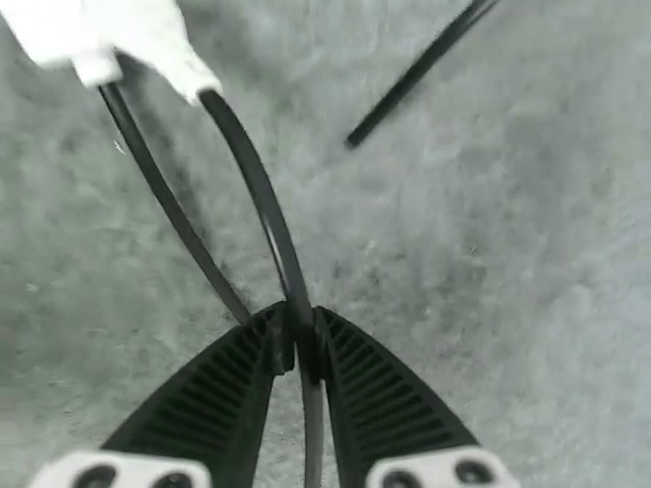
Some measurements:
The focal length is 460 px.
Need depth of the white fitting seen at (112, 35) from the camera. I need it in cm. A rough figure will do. Looks like 13 cm.
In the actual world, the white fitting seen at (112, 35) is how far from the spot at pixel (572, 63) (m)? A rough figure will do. 0.17 m
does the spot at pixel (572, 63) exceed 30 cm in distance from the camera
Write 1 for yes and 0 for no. 0
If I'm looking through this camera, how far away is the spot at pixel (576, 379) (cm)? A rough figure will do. Roughly 25 cm from the viewpoint.
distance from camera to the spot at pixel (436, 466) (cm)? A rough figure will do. The spot at pixel (436, 466) sits about 7 cm away.
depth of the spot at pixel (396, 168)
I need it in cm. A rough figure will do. Around 18 cm.
